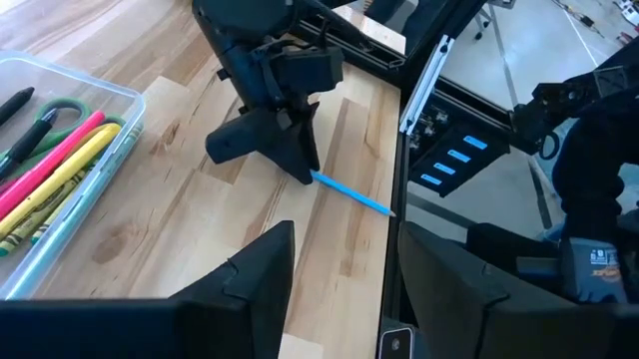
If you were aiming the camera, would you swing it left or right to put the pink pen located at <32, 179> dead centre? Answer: left
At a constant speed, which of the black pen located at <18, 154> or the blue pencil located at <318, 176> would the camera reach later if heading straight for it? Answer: the blue pencil
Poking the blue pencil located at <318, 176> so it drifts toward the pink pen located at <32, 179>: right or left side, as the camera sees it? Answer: right
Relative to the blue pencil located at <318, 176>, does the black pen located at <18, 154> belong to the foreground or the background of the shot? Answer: the foreground
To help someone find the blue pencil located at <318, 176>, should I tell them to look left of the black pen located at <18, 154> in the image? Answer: no
